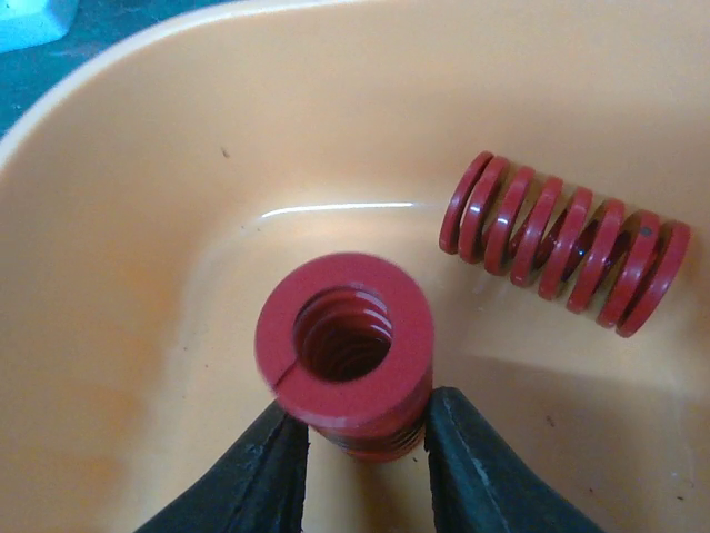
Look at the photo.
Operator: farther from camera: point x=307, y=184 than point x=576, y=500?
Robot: yes
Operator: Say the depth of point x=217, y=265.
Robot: about 13.7 centimeters
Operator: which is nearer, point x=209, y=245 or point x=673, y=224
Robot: point x=673, y=224
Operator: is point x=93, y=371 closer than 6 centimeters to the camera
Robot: no
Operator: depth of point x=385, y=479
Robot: about 10.7 centimeters
